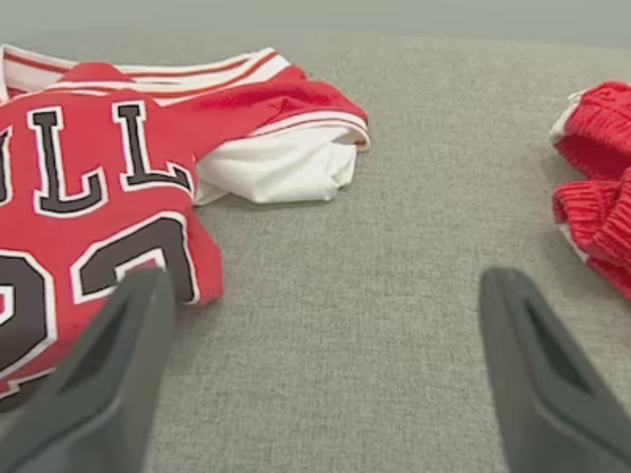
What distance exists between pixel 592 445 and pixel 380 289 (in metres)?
0.224

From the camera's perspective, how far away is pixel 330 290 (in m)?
0.298

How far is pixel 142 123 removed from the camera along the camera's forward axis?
1.002 ft

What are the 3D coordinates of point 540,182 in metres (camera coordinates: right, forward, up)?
(0.105, 0.360, 0.026)

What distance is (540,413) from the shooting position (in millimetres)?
81

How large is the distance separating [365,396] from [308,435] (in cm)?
2.5

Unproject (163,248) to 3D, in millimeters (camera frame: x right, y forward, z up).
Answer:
(-49, 244, -4)

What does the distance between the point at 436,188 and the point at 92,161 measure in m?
0.155

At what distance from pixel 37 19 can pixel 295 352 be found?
704 millimetres

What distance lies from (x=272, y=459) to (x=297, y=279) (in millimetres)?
81

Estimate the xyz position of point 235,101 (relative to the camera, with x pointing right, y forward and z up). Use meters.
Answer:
(-0.038, 0.369, 0.065)

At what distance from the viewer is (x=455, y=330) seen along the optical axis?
0.932 feet

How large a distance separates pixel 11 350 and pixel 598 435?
7.48 inches

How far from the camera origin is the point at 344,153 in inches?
13.77

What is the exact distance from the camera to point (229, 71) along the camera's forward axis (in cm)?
39.6

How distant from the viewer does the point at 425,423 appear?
10.00 inches

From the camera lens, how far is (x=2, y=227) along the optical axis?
0.249 meters

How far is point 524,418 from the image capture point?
84 mm
